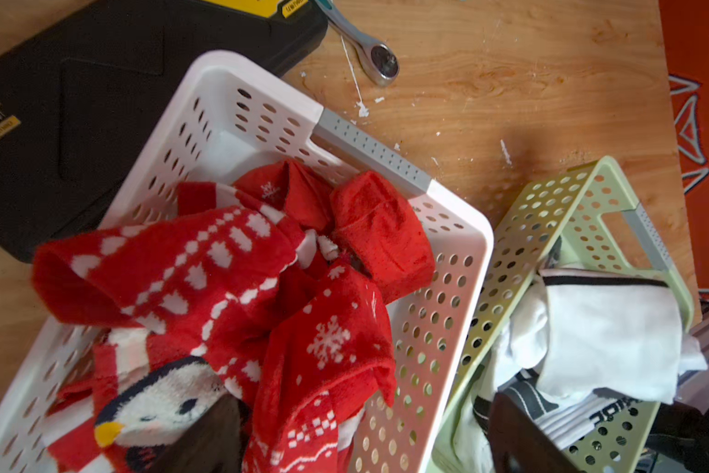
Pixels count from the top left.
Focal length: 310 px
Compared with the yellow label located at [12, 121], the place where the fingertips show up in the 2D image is lower.
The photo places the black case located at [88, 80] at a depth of 18 cm.
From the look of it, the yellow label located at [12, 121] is 17 cm from the camera.
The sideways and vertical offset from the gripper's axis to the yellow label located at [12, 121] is 19 cm to the left and 6 cm up.
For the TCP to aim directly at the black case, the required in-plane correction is 16 cm to the left and 8 cm up.
